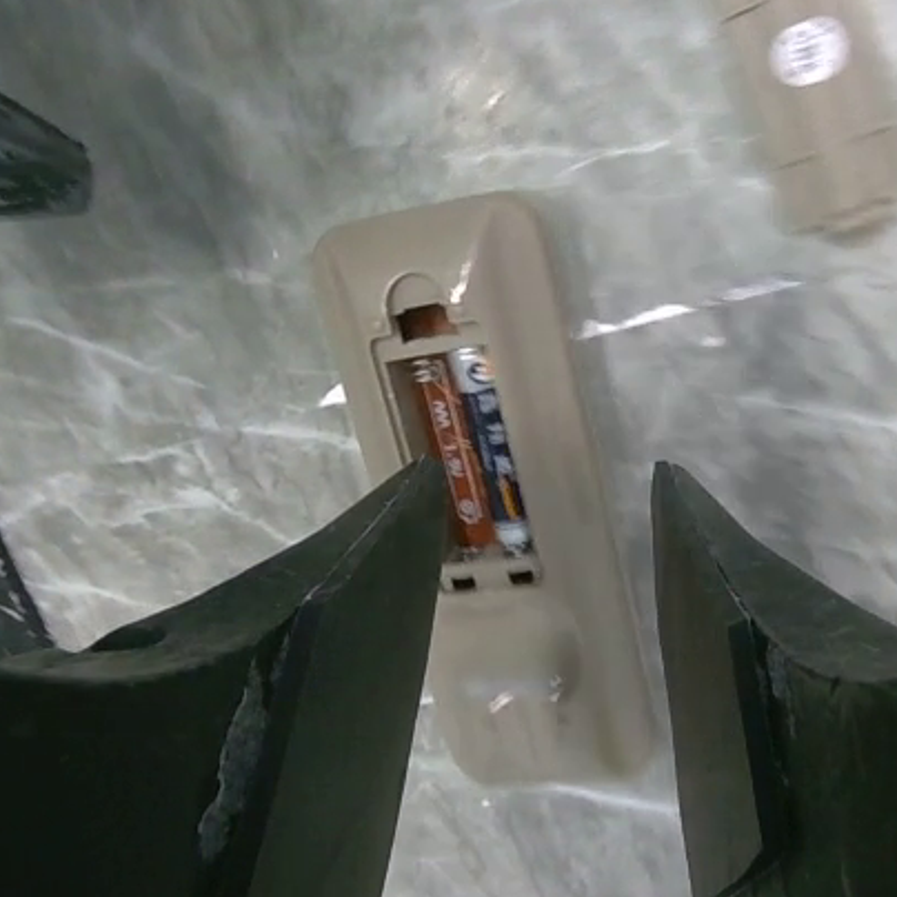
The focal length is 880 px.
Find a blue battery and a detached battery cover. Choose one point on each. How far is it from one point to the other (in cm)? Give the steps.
Blue battery: at (471, 369), depth ~ 17.0 cm
Detached battery cover: at (795, 21), depth ~ 16.0 cm
Offset in the image plane ~ 8.8 cm
Depth offset = 17.0 - 16.0 = 1.0 cm
Straight-line distance = sqrt(offset in the image plane**2 + depth offset**2) = sqrt(8.8**2 + 1.0**2) = 8.9 cm
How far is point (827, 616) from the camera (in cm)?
8.4
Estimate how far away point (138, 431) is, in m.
0.213
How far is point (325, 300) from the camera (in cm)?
17.4
